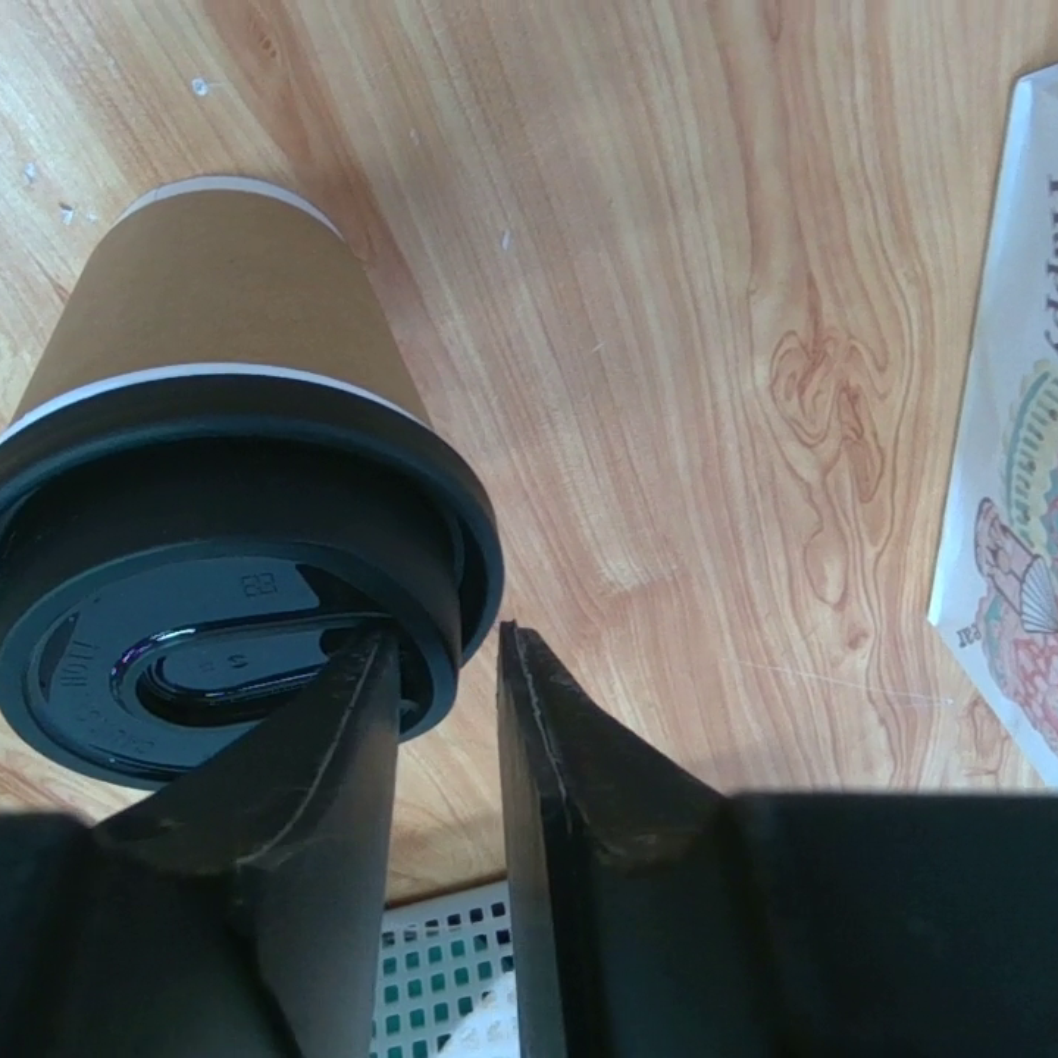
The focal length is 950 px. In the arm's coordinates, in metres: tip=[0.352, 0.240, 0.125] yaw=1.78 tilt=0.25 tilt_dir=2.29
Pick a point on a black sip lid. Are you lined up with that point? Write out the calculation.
Black sip lid: pixel (221, 516)
Where the gripper would land: (444, 634)
Gap right in the picture ≈ -0.029 m
Gap up in the picture ≈ 0.033 m
Picture right, in the arm's axes = (cos(yaw), sin(yaw)) = (cos(1.78), sin(1.78)) = (-0.208, 0.978)
Picture up, in the arm's axes = (-sin(yaw), cos(yaw)) = (-0.978, -0.208)
Move = gap right · picture right + gap up · picture up = -0.029 · (-0.208, 0.978) + 0.033 · (-0.978, -0.208) = (-0.026, -0.035) m
Goal = tip + move = (0.352, 0.240) + (-0.026, -0.035) = (0.326, 0.205) m
Length of the move = √((-0.026)² + (-0.035)²) = 0.044 m
Lined up (within 0.02 m)? 0.044 ≥ 0.02, so no
